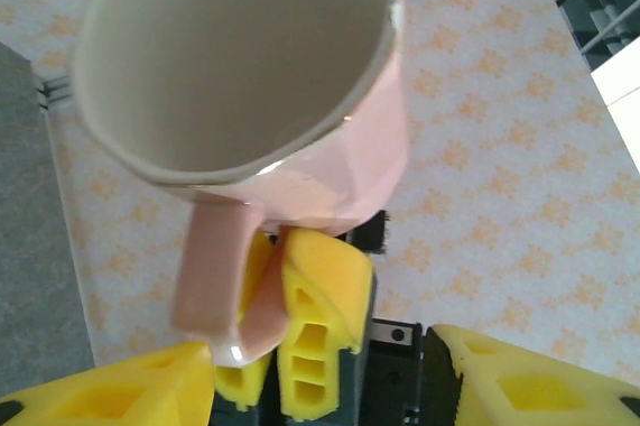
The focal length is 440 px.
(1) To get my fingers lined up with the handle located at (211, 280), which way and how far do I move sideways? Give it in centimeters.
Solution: left: 2.4
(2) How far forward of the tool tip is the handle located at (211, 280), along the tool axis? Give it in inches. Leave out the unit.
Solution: 0.4
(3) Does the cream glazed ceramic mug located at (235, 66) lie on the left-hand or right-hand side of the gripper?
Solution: left
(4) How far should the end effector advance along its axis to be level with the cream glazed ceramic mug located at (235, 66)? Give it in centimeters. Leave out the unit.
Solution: 6.8
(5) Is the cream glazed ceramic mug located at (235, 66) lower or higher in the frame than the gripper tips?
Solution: higher
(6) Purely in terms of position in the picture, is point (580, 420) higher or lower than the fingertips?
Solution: lower
